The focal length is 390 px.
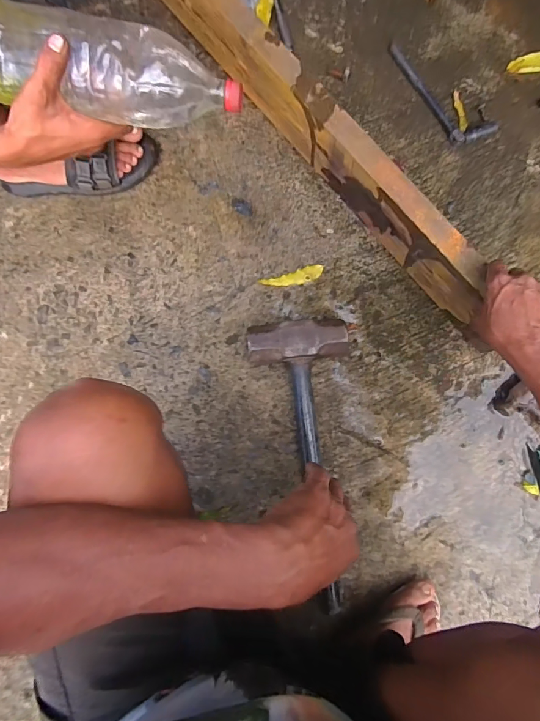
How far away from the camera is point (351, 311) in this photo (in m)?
0.657

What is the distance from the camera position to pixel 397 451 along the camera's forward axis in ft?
2.043

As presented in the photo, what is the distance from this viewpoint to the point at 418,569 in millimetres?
590

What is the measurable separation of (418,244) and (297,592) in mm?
506

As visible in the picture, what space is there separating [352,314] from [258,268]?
0.590ft

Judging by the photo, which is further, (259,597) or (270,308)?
(270,308)

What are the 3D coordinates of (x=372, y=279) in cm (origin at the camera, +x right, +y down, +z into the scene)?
(18.1, -14.1, 66.2)

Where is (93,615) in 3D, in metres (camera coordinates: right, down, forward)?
(-0.109, 0.160, 0.253)

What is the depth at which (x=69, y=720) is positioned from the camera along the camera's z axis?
0.332m

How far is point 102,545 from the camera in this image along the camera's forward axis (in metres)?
0.259

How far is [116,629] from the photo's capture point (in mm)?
327

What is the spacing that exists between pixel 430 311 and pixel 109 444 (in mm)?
560

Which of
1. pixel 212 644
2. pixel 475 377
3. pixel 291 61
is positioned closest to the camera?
pixel 212 644

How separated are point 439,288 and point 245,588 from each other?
52.1 cm

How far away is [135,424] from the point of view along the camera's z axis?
30.6 cm

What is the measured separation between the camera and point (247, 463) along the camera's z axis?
623 mm

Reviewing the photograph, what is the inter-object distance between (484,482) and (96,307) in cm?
70.5

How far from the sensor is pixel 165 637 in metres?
0.346

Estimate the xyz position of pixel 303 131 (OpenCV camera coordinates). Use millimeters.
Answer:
(56, -360, 611)

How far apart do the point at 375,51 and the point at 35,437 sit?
0.836 metres

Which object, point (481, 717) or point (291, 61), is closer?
point (481, 717)

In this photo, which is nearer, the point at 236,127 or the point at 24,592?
the point at 24,592

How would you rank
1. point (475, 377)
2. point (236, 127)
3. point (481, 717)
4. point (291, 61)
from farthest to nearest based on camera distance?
point (236, 127) > point (475, 377) > point (291, 61) > point (481, 717)
